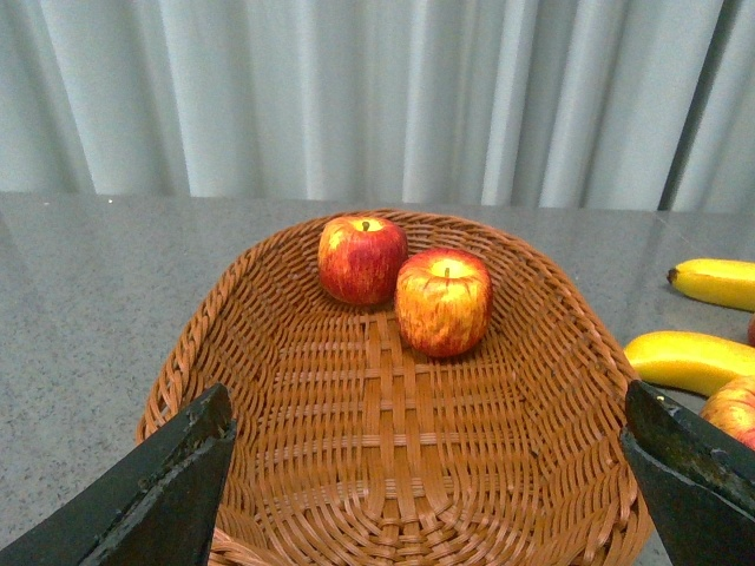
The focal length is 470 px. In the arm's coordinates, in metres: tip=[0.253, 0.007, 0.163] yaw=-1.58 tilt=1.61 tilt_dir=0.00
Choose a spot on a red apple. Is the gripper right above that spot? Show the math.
Red apple: at (729, 407)
Where the gripper would land: below the picture
Offset right in the picture ≈ 0.175 m
Offset up in the picture ≈ 0.106 m
Picture right, in the arm's axes = (cos(yaw), sin(yaw)) = (cos(-1.58), sin(-1.58)) = (-0.009, -1.000)
Picture up, in the arm's axes = (-sin(yaw), cos(yaw)) = (1.000, -0.009)
Move = offset right × picture right + offset up × picture up = 0.175 × (-0.009, -1.000) + 0.106 × (1.000, -0.009) = (0.104, -0.176) m
Target = tip + move = (0.253, 0.007) + (0.104, -0.176) = (0.357, -0.169) m
Length of the move = √(0.104² + (-0.176)²) = 0.204 m
Lined up (within 0.02 m)? 0.204 ≥ 0.02, so no
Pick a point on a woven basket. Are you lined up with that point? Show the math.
Woven basket: at (381, 454)
Where the gripper would land: below the picture
Offset right in the picture ≈ -0.003 m
Offset up in the picture ≈ 0.110 m
Picture right, in the arm's axes = (cos(yaw), sin(yaw)) = (cos(-1.58), sin(-1.58)) = (-0.009, -1.000)
Picture up, in the arm's axes = (-sin(yaw), cos(yaw)) = (1.000, -0.009)
Move = offset right × picture right + offset up × picture up = -0.003 × (-0.009, -1.000) + 0.110 × (1.000, -0.009) = (0.110, 0.002) m
Target = tip + move = (0.253, 0.007) + (0.110, 0.002) = (0.363, 0.009) m
Length of the move = √(0.110² + 0.002²) = 0.110 m
Lined up (within 0.02 m)? 0.110 ≥ 0.02, so no
